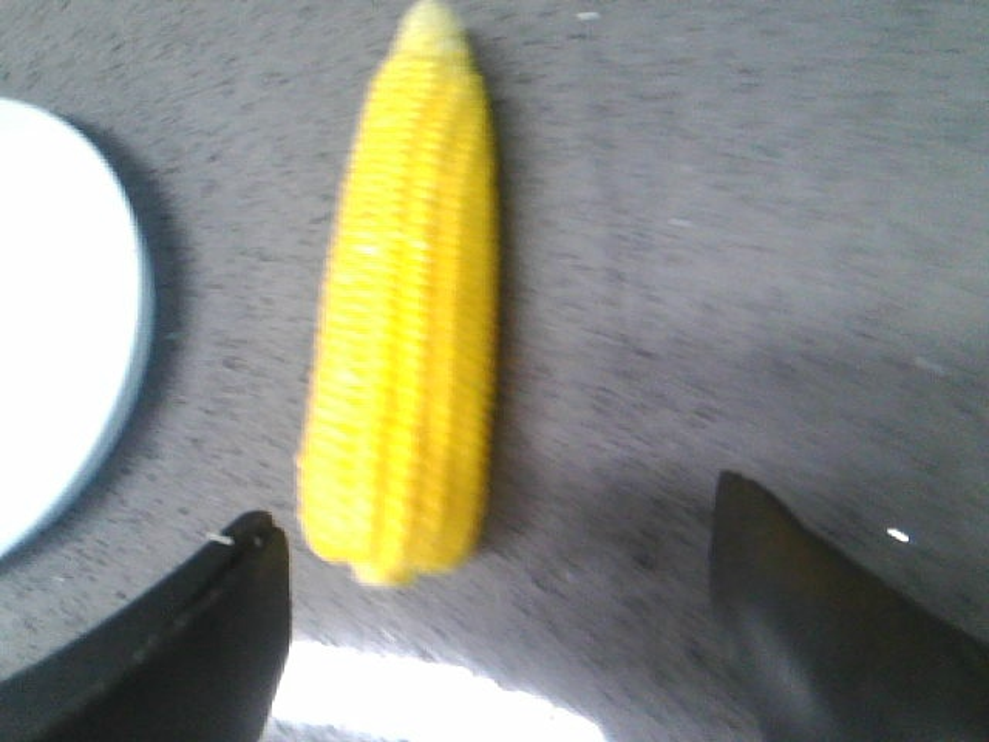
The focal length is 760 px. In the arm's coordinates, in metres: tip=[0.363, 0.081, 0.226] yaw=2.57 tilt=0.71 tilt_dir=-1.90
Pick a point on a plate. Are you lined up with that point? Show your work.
Plate: pixel (73, 263)
Going straight down, the gripper lands at: (590, 583)
Error right in the picture ≈ -0.179 m
Error up in the picture ≈ 0.116 m
Picture right, in the arm's axes = (cos(yaw), sin(yaw)) = (cos(2.57), sin(2.57)) = (-0.841, 0.541)
Picture up, in the arm's axes = (-sin(yaw), cos(yaw)) = (-0.541, -0.841)
Move = error right × picture right + error up × picture up = -0.179 × (-0.841, 0.541) + 0.116 × (-0.541, -0.841) = (0.088, -0.194) m
Target = tip + move = (0.363, 0.081) + (0.088, -0.194) = (0.451, -0.113) m
Distance to move = √(0.088² + (-0.194)²) = 0.213 m
Lined up (within 0.02 m)? 0.213 ≥ 0.02, so no
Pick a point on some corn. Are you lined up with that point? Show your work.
Corn: pixel (393, 455)
Going straight down, the gripper lands at: (590, 583)
Error right in the picture ≈ -0.044 m
Error up in the picture ≈ 0.031 m
Picture right, in the arm's axes = (cos(yaw), sin(yaw)) = (cos(2.57), sin(2.57)) = (-0.841, 0.541)
Picture up, in the arm's axes = (-sin(yaw), cos(yaw)) = (-0.541, -0.841)
Move = error right × picture right + error up × picture up = -0.044 × (-0.841, 0.541) + 0.031 × (-0.541, -0.841) = (0.020, -0.050) m
Target = tip + move = (0.363, 0.081) + (0.020, -0.050) = (0.383, 0.031) m
Distance to move = √(0.020² + (-0.050)²) = 0.054 m
Lined up (within 0.02 m)? 0.054 ≥ 0.02, so no
